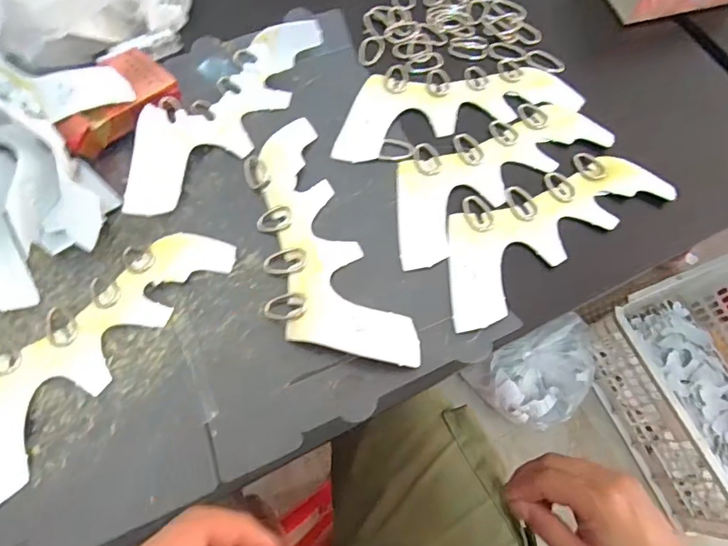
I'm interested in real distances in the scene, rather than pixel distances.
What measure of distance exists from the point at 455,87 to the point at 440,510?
38.5 centimetres

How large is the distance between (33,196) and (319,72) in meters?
0.248

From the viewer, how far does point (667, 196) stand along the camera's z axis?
38.4 cm

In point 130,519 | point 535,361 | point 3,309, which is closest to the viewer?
point 130,519

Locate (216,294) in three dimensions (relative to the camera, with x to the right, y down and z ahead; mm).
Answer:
(-107, 15, 348)

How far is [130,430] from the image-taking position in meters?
0.313

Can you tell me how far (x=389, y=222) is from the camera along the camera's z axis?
376mm

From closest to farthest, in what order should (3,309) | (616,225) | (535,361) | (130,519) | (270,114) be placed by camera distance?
(130,519) → (3,309) → (616,225) → (270,114) → (535,361)

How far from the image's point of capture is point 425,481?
0.459 metres

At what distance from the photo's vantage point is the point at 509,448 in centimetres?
102.1

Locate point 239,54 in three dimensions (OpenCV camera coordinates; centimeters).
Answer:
(-11.0, -19.3, 42.4)

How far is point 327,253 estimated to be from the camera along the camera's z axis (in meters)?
0.361

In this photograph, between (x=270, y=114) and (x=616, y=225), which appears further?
(x=270, y=114)

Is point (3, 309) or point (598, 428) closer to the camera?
point (3, 309)

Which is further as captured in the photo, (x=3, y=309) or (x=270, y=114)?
(x=270, y=114)

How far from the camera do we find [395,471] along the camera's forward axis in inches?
18.50

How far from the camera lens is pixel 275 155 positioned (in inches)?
15.13

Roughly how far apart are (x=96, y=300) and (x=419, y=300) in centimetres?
23.0

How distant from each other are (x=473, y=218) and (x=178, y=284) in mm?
228

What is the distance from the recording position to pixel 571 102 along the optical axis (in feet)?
1.378

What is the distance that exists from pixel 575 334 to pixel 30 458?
0.947 m

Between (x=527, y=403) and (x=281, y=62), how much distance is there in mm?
817

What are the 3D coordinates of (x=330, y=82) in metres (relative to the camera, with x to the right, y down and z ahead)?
(-0.029, -0.169, 0.425)
